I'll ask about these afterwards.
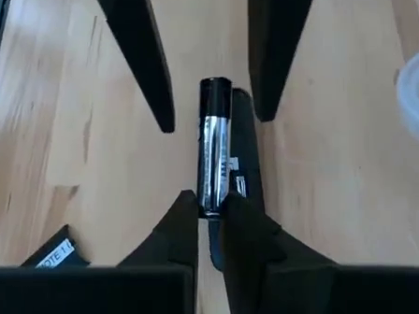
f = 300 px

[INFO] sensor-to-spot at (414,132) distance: 8.7 inches
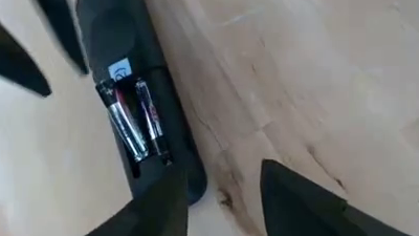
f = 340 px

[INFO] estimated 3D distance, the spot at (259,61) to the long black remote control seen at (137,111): 2.6 inches
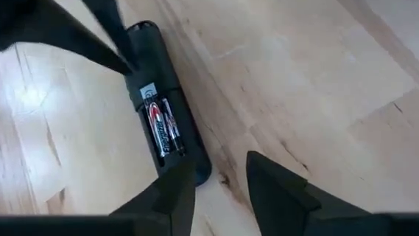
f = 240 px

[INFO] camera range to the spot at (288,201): 2.7 inches
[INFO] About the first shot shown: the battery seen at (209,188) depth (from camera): 3.7 inches
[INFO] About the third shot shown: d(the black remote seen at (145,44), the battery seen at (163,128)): 2.6 inches
